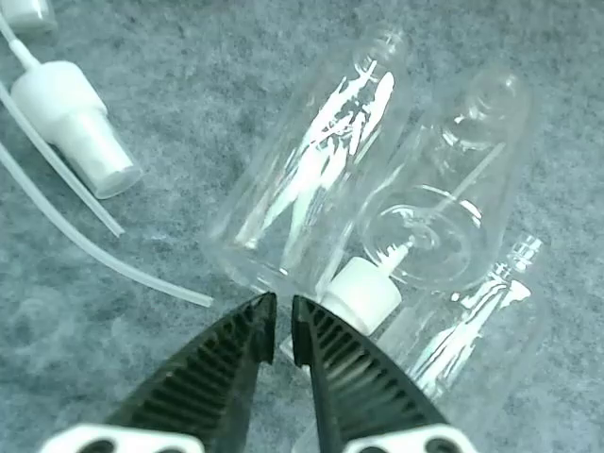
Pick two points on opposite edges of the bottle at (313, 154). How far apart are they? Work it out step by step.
True size ≈ 4.5 cm
Edge pixels: (274, 134), (376, 186)
Size in pixels = √((376 - 274)² + (186 - 134)²) = 114 px
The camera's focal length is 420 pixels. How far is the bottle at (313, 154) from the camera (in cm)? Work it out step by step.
Depth = focal length × true size / size in pixels = 420 × 4.5 / 114 = 16.6 cm
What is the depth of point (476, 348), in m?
0.159
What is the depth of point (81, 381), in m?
0.123
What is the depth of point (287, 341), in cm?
14.0
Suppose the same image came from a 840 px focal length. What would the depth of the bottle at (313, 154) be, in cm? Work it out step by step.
Depth = focal length × true size / size in pixels = 840 × 4.5 / 114 = 33.2 cm
